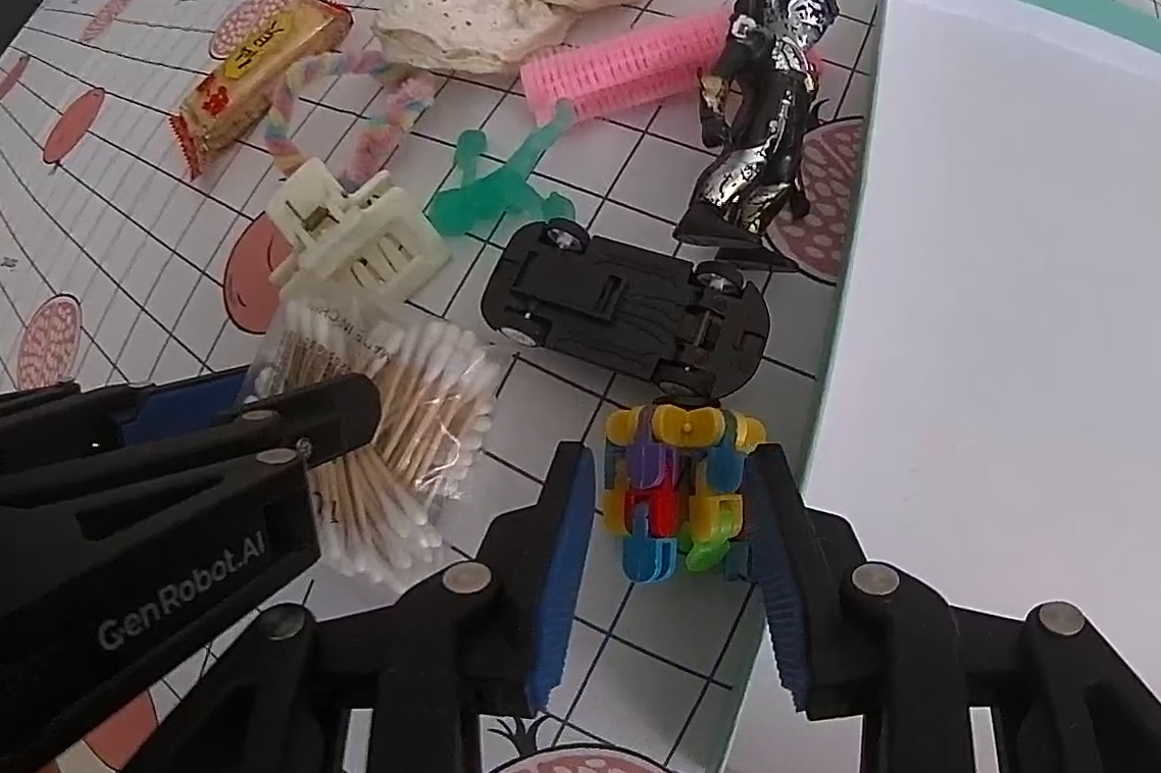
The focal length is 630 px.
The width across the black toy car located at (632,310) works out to 0.033 m.
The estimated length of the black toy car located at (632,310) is 0.076 m.
